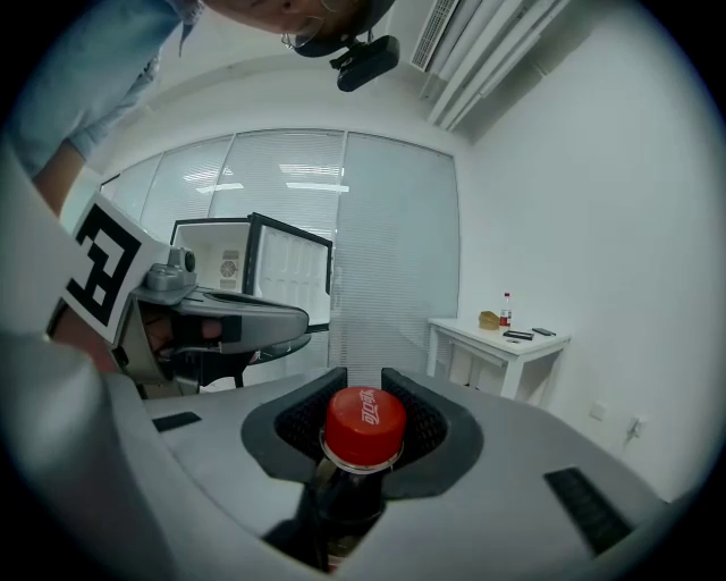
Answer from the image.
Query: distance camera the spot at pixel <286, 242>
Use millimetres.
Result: 663mm.
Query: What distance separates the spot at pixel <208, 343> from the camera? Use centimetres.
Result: 9.3cm.
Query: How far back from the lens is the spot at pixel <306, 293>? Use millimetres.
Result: 746mm.
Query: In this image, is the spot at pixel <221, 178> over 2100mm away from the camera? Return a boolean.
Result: False
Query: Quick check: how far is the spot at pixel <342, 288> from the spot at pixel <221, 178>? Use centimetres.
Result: 144.2cm.
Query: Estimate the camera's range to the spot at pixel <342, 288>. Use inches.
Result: 49.1in.
